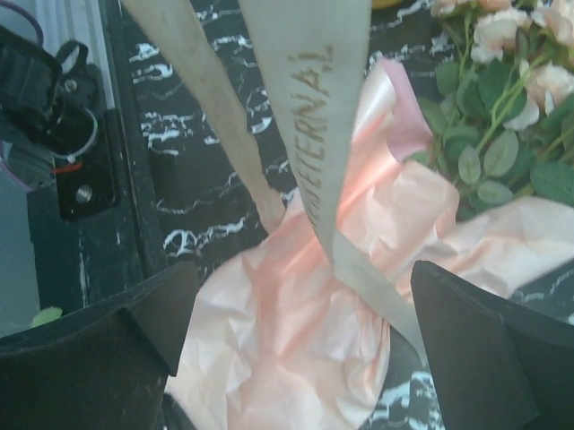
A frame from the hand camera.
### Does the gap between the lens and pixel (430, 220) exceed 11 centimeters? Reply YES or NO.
YES

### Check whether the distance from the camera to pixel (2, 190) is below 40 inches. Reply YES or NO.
YES

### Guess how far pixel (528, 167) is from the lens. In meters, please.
0.307 meters

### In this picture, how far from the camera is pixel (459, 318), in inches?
3.9 inches

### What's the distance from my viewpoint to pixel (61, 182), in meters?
0.462 meters

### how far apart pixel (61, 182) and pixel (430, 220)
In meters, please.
0.413 meters

